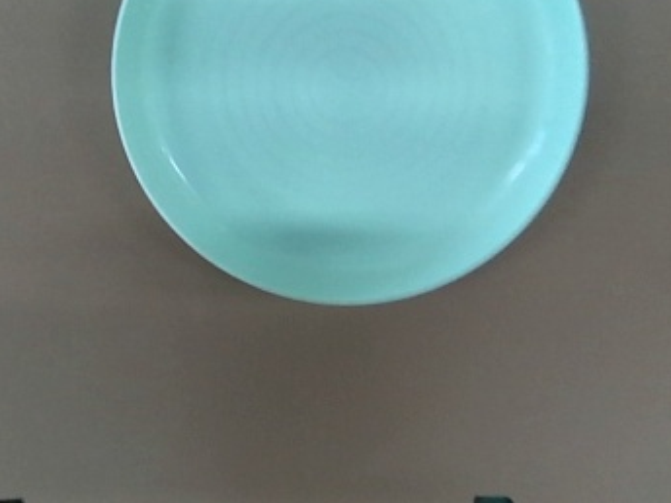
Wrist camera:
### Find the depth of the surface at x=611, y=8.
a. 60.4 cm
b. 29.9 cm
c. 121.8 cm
b

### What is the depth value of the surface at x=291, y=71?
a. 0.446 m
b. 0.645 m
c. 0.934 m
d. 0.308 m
d

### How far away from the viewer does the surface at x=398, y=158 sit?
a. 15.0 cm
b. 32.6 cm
b

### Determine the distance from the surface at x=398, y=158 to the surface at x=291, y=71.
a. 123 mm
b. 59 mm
b

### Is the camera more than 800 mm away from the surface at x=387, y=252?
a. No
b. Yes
a

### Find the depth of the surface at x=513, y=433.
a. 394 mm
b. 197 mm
a

